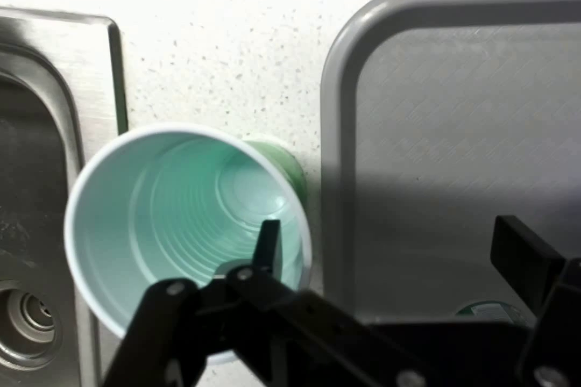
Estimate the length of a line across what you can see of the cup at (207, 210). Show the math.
Actual size: about 12.9 cm
Opposite edges: (65, 250), (305, 184)
Size in the image = sqrt((305 - 65)^2 + (250 - 184)^2) = 249 px
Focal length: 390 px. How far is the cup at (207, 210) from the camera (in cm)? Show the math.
Depth = focal length * actual size / size in the image = 390 * 12.9 / 249 = 20.2 cm
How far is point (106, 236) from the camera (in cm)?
16.1
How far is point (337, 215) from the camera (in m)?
0.240
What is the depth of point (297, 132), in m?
0.247
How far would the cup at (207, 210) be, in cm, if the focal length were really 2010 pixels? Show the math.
Depth = focal length * actual size / size in the image = 2010 * 12.9 / 249 = 104.1 cm
